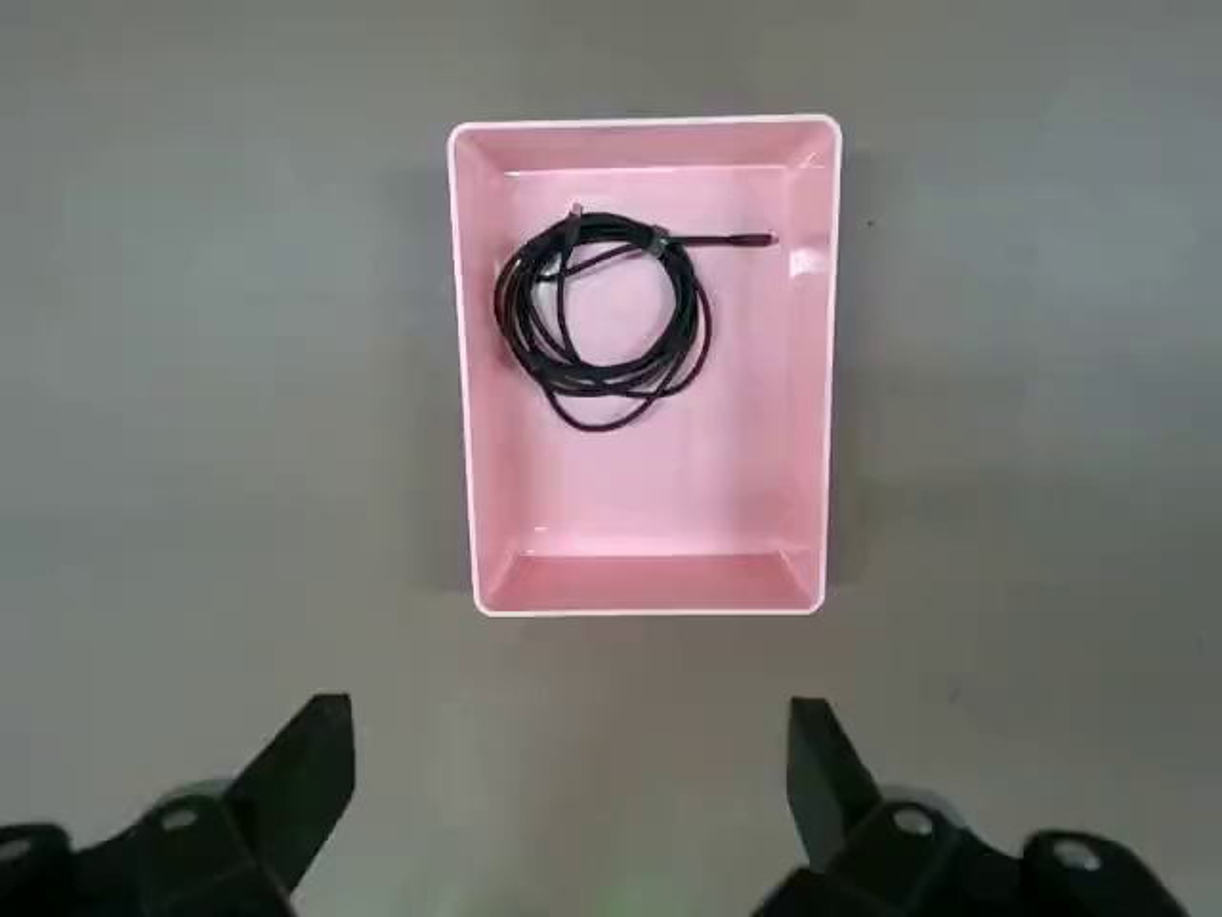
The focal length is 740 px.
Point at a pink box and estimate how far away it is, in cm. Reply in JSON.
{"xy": [690, 511], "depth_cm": 59.9}
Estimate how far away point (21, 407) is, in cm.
59.5
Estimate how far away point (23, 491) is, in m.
0.609
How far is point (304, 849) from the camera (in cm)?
12.0
